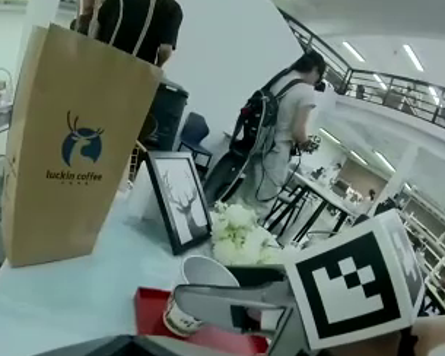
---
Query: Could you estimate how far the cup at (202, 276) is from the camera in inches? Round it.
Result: approximately 10 inches
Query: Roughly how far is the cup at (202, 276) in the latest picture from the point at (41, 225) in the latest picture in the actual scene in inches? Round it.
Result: approximately 8 inches
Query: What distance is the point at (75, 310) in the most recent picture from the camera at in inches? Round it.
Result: approximately 7 inches
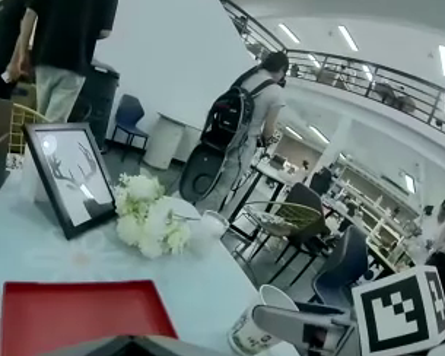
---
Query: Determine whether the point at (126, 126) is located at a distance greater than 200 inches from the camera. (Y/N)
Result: N
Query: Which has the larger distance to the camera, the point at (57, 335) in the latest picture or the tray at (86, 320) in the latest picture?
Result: the tray at (86, 320) in the latest picture
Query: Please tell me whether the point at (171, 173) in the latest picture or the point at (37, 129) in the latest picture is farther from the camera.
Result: the point at (171, 173) in the latest picture
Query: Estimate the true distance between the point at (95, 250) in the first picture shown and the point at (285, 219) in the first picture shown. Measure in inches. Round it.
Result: approximately 109 inches
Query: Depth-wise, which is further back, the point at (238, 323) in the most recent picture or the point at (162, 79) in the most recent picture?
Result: the point at (162, 79) in the most recent picture
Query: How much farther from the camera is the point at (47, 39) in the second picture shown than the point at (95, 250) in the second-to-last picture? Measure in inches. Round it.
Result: 27 inches
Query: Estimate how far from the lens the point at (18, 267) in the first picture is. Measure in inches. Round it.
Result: approximately 7 inches
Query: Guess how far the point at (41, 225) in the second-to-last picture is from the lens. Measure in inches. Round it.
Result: approximately 7 inches
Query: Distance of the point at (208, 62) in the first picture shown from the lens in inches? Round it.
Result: approximately 114 inches
